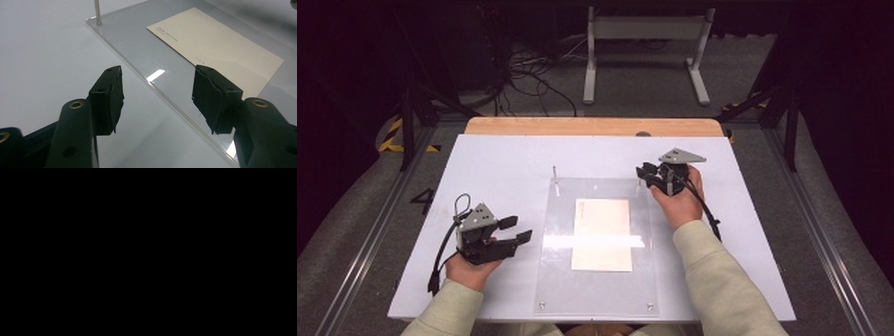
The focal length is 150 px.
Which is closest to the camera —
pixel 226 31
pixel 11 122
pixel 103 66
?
pixel 11 122

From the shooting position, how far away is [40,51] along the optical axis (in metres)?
0.19

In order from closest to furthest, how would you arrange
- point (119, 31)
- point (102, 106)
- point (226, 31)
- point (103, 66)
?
point (102, 106) → point (103, 66) → point (119, 31) → point (226, 31)

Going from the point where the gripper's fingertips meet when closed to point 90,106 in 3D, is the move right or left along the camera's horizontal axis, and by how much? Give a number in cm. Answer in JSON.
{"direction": "left", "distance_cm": 3.8}

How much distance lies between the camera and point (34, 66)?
17.5 cm

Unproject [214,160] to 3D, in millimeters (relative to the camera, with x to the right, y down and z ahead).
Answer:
(60, 69, 135)

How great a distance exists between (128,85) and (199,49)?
0.13 meters

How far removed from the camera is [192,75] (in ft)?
0.64

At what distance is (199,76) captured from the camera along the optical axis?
0.10 meters

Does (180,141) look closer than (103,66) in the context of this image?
Yes

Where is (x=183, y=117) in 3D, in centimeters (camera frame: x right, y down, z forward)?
(3.7, 3.5, 15.8)

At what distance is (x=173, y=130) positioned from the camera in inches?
5.85

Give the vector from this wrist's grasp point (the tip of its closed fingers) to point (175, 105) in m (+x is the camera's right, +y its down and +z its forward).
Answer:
(0.019, 0.018, 0.053)

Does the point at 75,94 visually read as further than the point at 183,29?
No

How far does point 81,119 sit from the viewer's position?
0.06m

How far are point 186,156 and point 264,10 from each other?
397 millimetres

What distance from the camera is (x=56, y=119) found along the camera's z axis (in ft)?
0.46

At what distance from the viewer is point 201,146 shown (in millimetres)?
142

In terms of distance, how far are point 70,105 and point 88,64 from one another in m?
0.12

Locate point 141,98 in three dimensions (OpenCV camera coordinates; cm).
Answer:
(-0.7, 1.6, 16.6)

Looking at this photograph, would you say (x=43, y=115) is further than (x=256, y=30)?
No

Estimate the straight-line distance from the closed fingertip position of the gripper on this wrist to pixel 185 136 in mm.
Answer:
62

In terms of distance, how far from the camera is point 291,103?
18.8cm

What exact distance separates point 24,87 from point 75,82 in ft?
0.16

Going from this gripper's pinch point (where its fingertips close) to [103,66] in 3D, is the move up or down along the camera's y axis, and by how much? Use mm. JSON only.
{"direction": "up", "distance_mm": 28}

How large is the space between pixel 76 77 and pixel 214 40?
21.5 centimetres

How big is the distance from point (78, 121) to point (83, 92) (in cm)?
10.8
